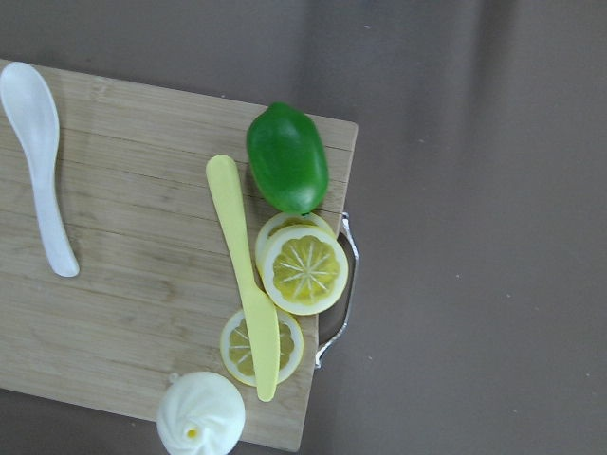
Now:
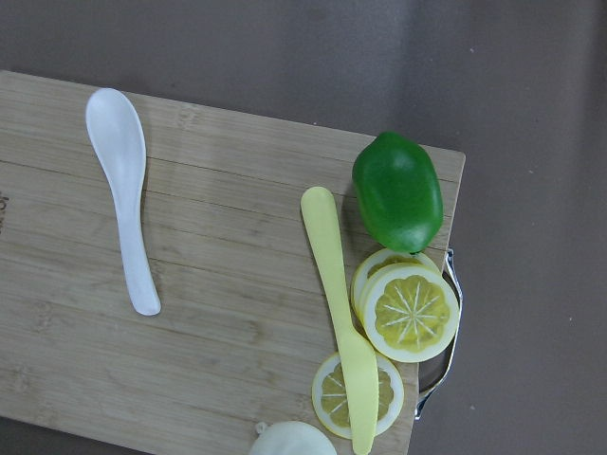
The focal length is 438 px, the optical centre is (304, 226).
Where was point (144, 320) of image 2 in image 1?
[64, 282]
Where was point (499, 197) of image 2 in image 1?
[393, 164]
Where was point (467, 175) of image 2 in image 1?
[364, 144]
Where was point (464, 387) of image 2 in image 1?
[361, 338]
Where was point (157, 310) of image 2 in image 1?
[76, 272]
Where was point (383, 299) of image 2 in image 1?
[280, 257]
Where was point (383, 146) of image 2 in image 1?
[270, 115]
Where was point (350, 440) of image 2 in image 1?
[255, 387]
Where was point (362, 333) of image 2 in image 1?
[263, 289]
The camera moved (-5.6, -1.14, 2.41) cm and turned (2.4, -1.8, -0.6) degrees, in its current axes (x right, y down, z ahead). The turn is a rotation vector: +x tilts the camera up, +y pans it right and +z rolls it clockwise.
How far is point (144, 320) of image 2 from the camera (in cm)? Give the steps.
Same point in image 1: (64, 282)
Lens distortion: small
Corrected for the turn = (64, 282) rotated by (-2.4, 1.8, 0.6) degrees = (80, 297)
Disparity in x = 80 - 144 = -64 px
Pixels from centre = 80 - 304 = -224 px
Depth = (focal length · move right - pixels from centre · move ahead) / disparity = (438 · (-5.6) - (-224) · 2.41) / (-64) = (-2452.8 - (-539.84)) / (-64) = -1912.96 / (-64) = 29.9 cm
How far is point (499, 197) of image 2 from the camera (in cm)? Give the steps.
Same point in image 1: (393, 164)
Lens distortion: small
Corrected for the turn = (393, 164) rotated by (-2.4, 1.8, 0.6) degrees = (407, 183)
Disparity in x = 407 - 499 = -92 px
Pixels from centre = 407 - 304 = 103 px
Depth = (focal length · move right - pixels from centre · move ahead) / disparity = (438 · (-5.6) - 103 · 2.41) / (-92) = (-2452.8 - 248.23) / (-92) = -2701.03 / (-92) = 29.4 cm
